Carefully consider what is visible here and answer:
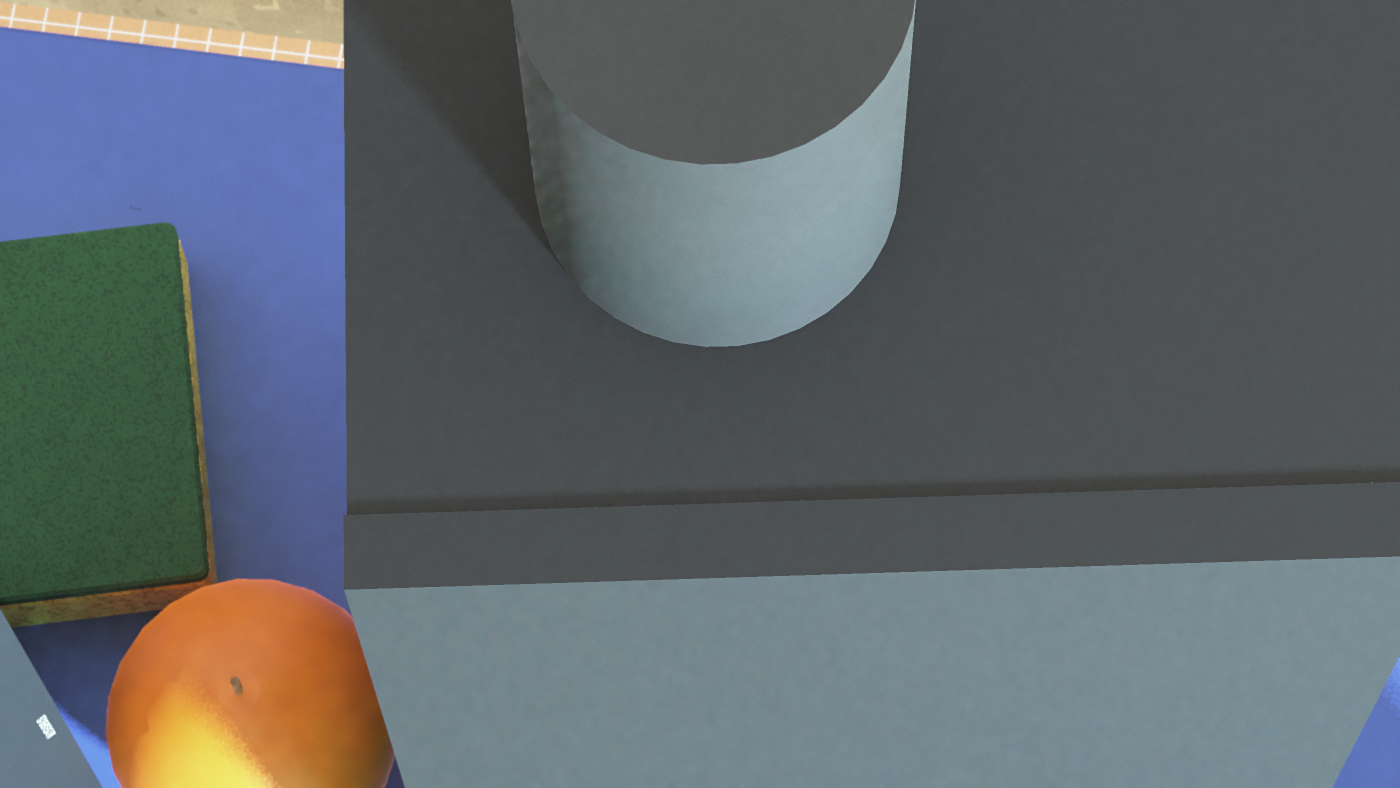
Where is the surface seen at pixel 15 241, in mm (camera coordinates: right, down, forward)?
(-191, -43, 1309)

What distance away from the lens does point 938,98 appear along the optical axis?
31.51 inches

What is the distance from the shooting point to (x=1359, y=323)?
0.787m

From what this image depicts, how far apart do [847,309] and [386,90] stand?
3.47 inches

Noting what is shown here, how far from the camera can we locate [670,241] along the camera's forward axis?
2.426 feet

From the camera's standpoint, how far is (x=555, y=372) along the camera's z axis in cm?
78.6

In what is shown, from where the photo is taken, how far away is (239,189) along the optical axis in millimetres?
1344

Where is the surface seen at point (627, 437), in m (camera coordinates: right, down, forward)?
(-0.012, 0.007, 0.782)

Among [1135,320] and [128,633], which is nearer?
[1135,320]

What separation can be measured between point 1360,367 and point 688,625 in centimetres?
12.2

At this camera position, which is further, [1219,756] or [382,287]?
[1219,756]

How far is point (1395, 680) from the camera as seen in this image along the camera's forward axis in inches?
51.03

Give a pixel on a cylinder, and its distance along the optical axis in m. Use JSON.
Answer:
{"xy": [716, 154], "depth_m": 0.705}

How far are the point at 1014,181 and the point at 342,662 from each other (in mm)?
477

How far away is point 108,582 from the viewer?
50.32 inches

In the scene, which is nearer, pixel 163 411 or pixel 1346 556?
pixel 1346 556

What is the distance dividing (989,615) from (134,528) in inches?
20.58

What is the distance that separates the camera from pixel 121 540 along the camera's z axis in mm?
1282
